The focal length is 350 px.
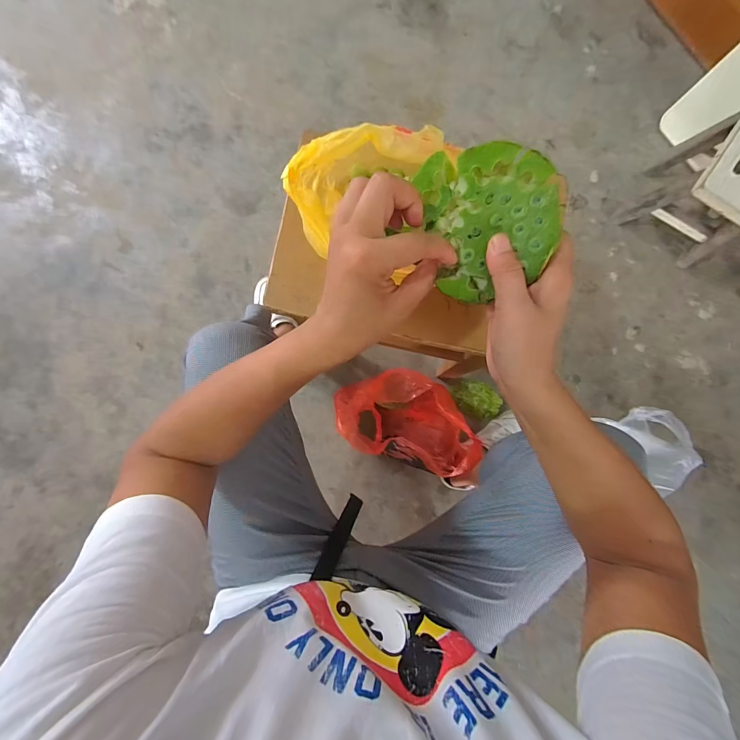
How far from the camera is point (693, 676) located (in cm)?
21.9

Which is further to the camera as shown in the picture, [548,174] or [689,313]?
[689,313]

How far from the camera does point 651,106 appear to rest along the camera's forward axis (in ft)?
2.691

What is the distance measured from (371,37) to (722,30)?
2.410ft

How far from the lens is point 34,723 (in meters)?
0.148

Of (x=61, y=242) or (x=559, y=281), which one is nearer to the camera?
(x=559, y=281)

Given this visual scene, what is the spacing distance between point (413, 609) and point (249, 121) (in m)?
1.057

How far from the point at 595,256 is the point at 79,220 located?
1252 mm

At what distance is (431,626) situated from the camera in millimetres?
273

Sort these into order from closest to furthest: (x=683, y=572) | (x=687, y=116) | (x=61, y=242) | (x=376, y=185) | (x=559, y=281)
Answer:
(x=376, y=185)
(x=559, y=281)
(x=683, y=572)
(x=687, y=116)
(x=61, y=242)

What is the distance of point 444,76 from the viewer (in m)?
0.850

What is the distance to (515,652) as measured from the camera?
73.1 cm

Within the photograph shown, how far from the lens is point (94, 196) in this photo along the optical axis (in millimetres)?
881

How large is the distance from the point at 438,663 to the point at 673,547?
0.684 feet

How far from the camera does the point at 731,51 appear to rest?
0.674 meters

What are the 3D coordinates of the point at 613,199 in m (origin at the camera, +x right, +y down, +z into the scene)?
(0.552, -0.387, 0.795)

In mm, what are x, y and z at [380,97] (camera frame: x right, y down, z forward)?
(27, -666, 857)

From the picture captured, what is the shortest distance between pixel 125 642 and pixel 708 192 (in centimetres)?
88.2

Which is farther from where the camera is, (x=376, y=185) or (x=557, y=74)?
(x=557, y=74)

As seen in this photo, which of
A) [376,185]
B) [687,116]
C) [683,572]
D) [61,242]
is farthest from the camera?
[61,242]

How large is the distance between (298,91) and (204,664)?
1097 mm

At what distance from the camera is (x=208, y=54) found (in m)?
0.886

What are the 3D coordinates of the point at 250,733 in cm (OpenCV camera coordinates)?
(-6.0, 18.2, 17.6)
